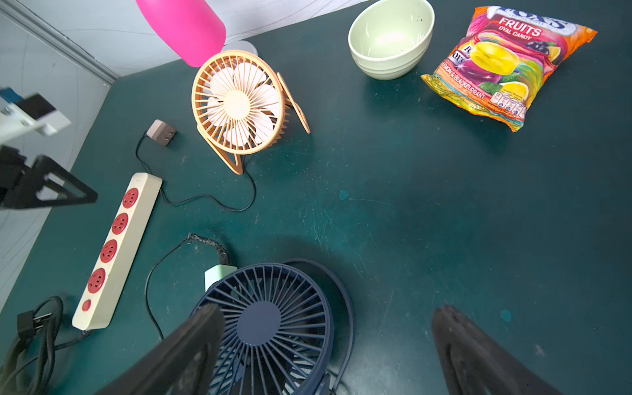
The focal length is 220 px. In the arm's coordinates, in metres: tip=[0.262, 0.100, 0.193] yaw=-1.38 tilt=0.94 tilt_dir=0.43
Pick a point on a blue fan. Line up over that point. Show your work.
Blue fan: at (277, 340)
Where the gripper would land: (374, 309)
Offset right in the picture: about -0.071 m
Offset up in the picture: about -0.022 m
Picture right, in the arm's axes = (cos(yaw), sin(yaw)) = (cos(-1.38), sin(-1.38)) = (0.190, -0.982)
Picture up, in the arm's axes = (-sin(yaw), cos(yaw)) = (0.982, 0.190)
Move = offset right * picture right + offset up * picture up = -0.071 * (0.190, -0.982) + (-0.022) * (0.982, 0.190) = (-0.035, 0.066) m
New position = tip + move = (0.262, 0.100) + (-0.035, 0.066) = (0.227, 0.166) m
Distance to move = sqrt((-0.035)^2 + 0.066^2) = 0.075 m
Already lined up (within 0.02 m)? 0.075 >= 0.02, so no
